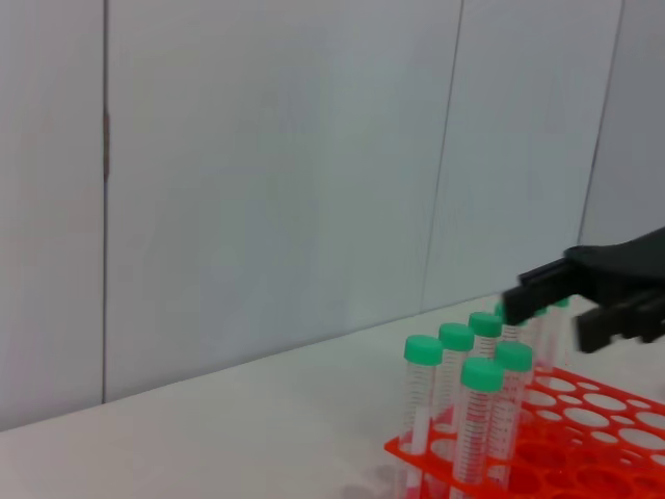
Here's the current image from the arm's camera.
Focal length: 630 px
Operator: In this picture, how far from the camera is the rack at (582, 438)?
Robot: The depth is 40.2 cm.
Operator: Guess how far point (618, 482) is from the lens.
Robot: Roughly 35.4 cm.
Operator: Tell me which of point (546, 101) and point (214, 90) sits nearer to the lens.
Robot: Point (214, 90) is nearer the lens.
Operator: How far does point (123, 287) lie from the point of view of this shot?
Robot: Maybe 49.0 cm.
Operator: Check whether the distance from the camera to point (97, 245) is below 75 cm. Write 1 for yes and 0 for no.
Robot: 1
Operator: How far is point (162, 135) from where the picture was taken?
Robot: Maybe 48.2 cm.
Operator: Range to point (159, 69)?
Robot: 46.8 cm from the camera.
